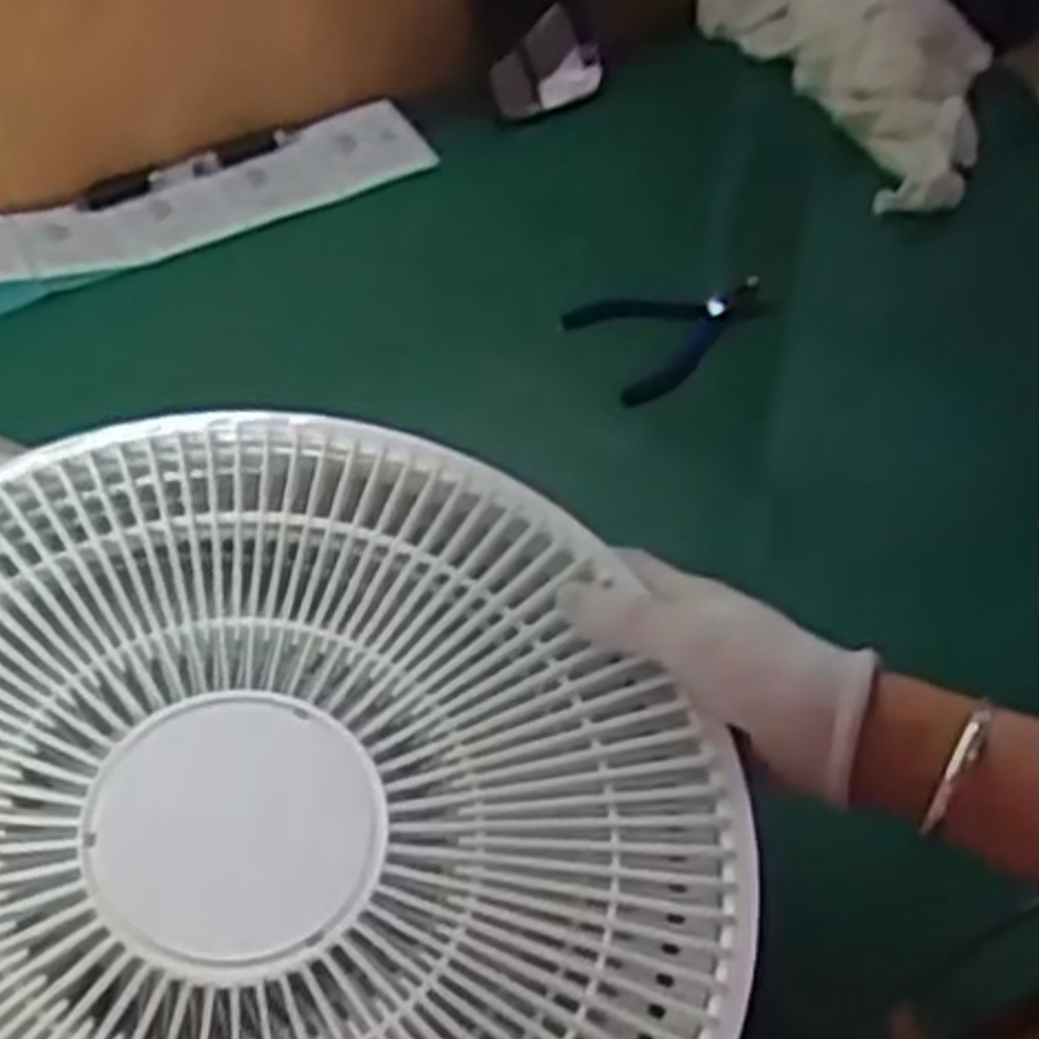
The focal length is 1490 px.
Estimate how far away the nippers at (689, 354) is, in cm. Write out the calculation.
Edge pixels: (561, 324), (760, 285)
Actual span: about 11.2 cm
Span in pixels = sqrt((760 - 561)^2 + (324 - 285)^2) = 203 px
Distance = focal length * actual span / span in pixels = 1490 * 11.2 / 203 = 82.2 cm
